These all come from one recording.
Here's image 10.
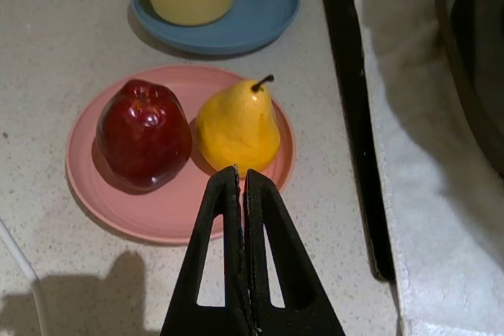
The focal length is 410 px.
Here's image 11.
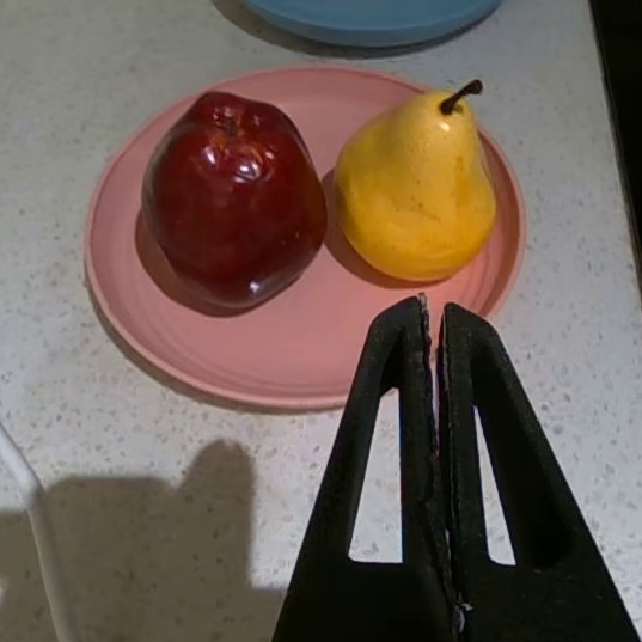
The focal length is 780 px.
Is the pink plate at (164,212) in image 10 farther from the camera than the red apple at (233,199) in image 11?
yes

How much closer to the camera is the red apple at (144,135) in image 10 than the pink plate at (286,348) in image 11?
1.8 inches

